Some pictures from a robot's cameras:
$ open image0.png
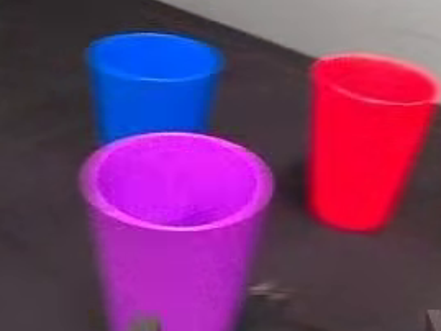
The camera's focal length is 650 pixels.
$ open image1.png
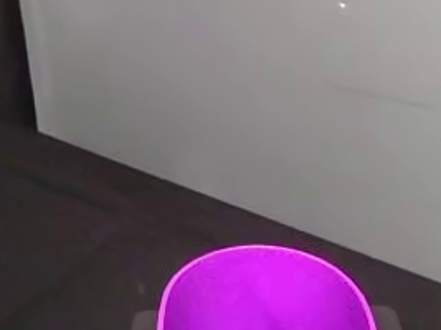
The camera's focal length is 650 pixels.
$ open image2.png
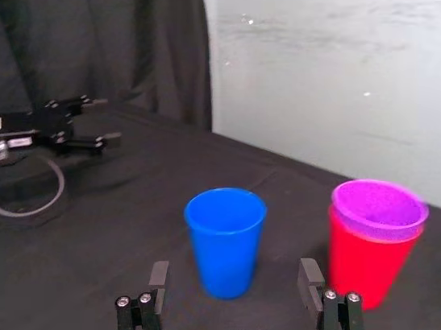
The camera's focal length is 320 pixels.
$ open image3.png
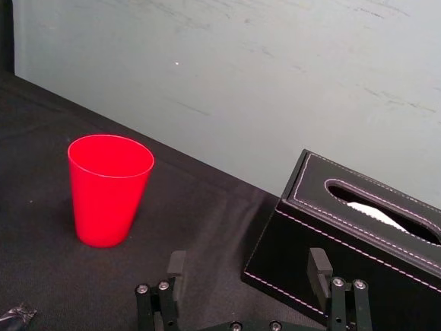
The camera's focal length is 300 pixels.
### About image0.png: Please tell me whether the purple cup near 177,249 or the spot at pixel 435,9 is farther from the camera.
spot at pixel 435,9

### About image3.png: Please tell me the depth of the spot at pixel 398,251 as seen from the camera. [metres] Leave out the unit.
0.215

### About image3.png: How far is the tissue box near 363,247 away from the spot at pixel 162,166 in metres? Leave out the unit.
0.259

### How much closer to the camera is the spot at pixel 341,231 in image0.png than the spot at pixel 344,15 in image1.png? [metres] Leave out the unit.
0.284

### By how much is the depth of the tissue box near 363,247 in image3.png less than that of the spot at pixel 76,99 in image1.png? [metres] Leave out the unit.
0.699

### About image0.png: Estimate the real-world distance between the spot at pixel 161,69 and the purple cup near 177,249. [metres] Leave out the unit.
0.172

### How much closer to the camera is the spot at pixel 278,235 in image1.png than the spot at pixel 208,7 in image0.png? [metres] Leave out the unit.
0.598

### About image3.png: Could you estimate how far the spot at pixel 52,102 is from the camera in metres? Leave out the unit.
0.452

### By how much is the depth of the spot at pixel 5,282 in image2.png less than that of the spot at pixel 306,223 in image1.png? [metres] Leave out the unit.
0.490

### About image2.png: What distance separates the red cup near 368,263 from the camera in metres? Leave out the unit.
0.231

